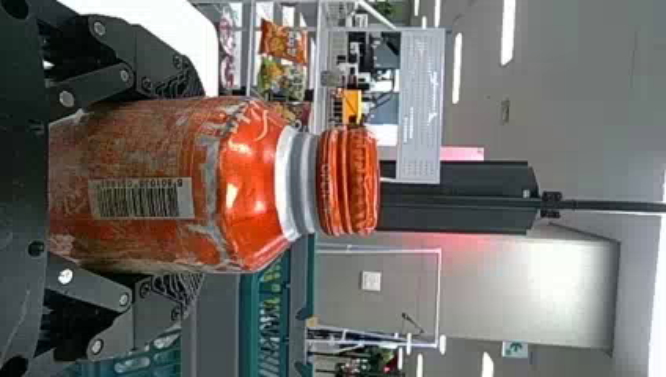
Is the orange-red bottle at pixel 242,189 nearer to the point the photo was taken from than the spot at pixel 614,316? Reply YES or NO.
YES
